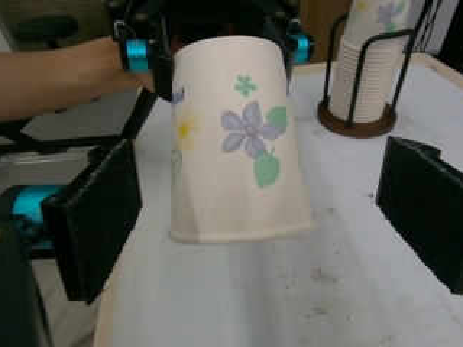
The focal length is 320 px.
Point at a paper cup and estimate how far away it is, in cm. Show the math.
Position in the image: (239, 187)
Edge pixels: (242, 36), (242, 240)
Size in the image = 240 − 36 = 204 px
True size ≈ 7.9 cm
Depth = focal length × true size / size in the image = 320 × 7.9 / 204 = 12.4 cm
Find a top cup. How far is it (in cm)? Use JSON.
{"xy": [378, 16], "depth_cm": 33.3}
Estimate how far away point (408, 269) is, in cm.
26.5
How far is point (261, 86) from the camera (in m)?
0.12
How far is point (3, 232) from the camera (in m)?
0.06
